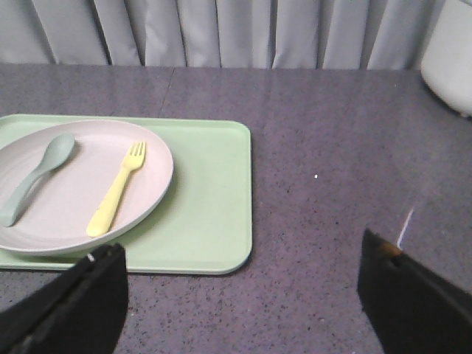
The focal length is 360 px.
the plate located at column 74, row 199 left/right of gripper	Left
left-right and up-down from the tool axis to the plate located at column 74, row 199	188 millimeters left, 110 millimeters down
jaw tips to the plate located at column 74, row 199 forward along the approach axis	283 millimeters
